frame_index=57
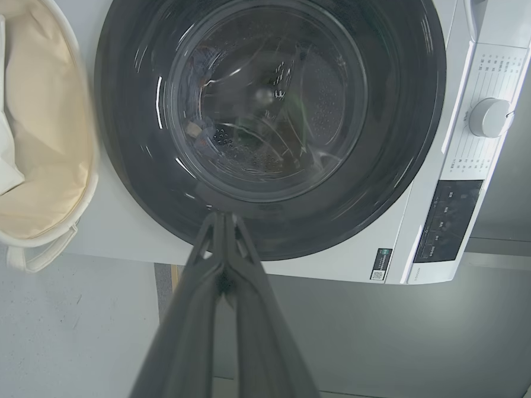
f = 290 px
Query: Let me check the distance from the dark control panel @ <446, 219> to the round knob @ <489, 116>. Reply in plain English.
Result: Around 17.1 centimeters, point to point.
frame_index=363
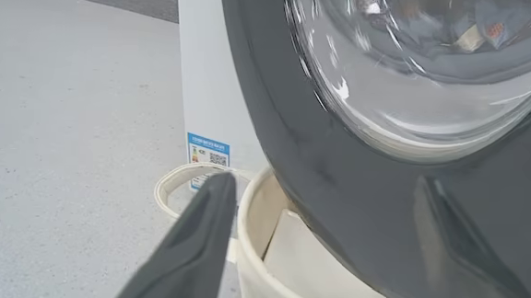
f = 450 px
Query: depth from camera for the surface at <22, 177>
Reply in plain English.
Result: Around 78.0 centimeters.
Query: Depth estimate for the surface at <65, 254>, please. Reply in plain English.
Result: Around 65.9 centimeters.
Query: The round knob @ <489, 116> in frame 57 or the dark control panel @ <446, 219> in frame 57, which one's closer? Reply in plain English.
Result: Looks like the round knob.
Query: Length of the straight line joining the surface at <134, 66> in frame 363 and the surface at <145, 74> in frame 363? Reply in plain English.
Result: Straight line: 5.0 centimeters.
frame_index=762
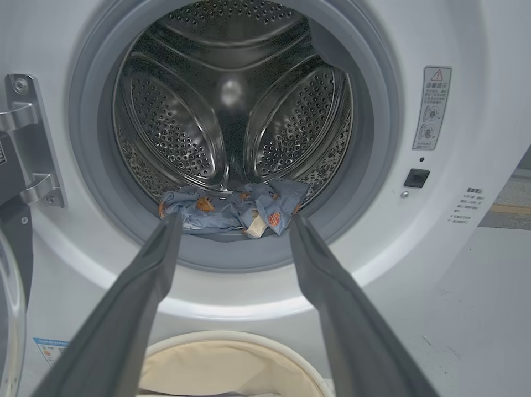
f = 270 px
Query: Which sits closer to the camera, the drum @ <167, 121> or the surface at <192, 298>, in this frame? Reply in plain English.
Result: The surface at <192, 298> is closest.
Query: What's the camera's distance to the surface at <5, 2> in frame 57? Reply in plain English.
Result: The camera is 28.8 centimeters from the surface at <5, 2> in frame 57.
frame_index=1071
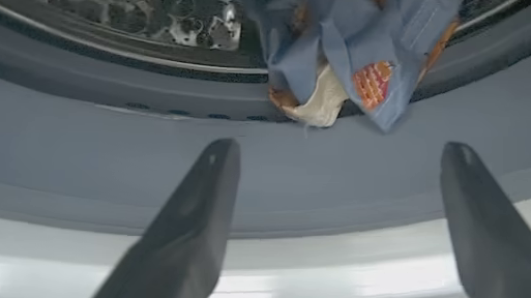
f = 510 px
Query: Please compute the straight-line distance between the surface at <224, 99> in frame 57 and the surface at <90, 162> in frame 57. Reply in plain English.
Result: Approximately 24.3 centimeters.
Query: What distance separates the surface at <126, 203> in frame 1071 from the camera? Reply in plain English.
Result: Maybe 23.9 centimeters.
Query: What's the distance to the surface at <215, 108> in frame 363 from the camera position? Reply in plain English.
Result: The depth is 60.6 centimeters.
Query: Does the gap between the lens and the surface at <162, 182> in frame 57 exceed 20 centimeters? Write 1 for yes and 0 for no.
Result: 1
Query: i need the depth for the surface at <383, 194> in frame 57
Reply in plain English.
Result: Depth: 44.1 centimeters.
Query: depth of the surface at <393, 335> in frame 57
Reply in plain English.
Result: Approximately 159.8 centimeters.
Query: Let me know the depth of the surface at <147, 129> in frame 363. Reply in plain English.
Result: 90.0 centimeters or so.
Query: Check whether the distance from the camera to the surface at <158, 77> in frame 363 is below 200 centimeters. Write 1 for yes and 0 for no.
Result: 1
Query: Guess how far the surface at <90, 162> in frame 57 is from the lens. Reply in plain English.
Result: Somewhere near 43.3 centimeters.
